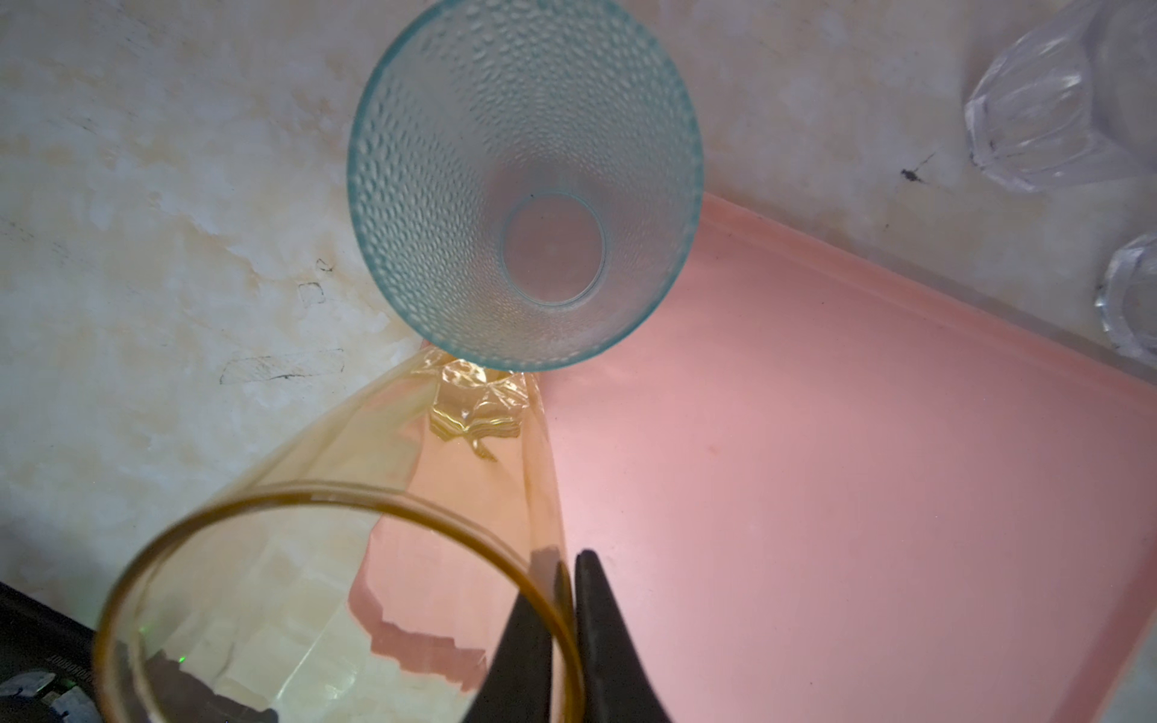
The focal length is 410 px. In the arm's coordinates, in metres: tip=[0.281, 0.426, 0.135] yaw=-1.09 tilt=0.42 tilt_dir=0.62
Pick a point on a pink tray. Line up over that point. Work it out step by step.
Pink tray: at (857, 480)
Spot straight below the gripper: (573, 435)
Error right in the picture ~ 0.145 m
Error up in the picture ~ -0.022 m
Picture right, in the arm's axes = (cos(yaw), sin(yaw)) = (cos(-1.09), sin(-1.09)) = (0.462, -0.887)
Picture up, in the arm's axes = (-sin(yaw), cos(yaw)) = (0.887, 0.462)
Move = error right * picture right + error up * picture up = 0.145 * (0.462, -0.887) + (-0.022) * (0.887, 0.462) = (0.047, -0.139) m
New position = tip + move = (0.281, 0.426) + (0.047, -0.139) = (0.328, 0.287) m
Distance to move = sqrt(0.047**2 + (-0.139)**2) = 0.147 m
Lined up before the move (within 0.02 m)? 0.147 >= 0.02, so no
